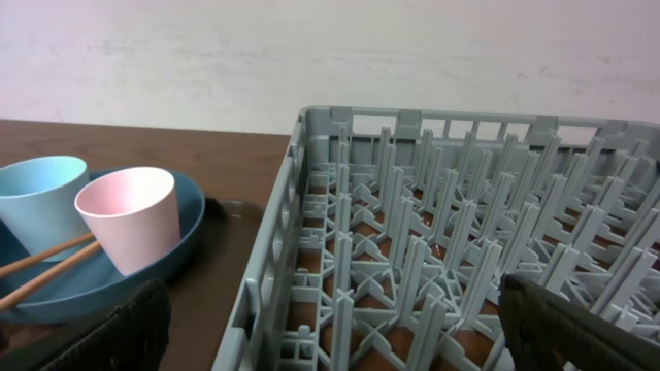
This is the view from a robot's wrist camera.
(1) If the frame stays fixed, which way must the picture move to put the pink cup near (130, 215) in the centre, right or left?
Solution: Right.
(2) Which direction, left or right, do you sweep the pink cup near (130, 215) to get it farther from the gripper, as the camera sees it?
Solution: Left.
